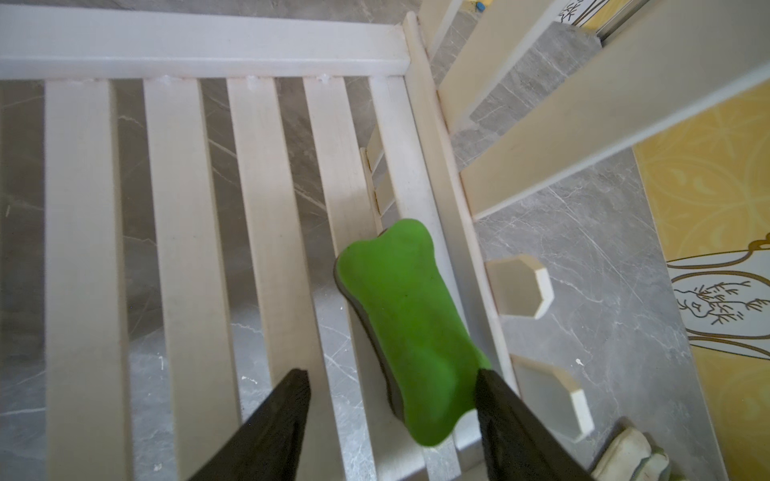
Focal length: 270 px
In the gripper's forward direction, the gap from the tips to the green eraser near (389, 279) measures 1.9 centimeters.
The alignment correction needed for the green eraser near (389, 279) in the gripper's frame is 0.1 centimeters to the right and 2.9 centimeters up.
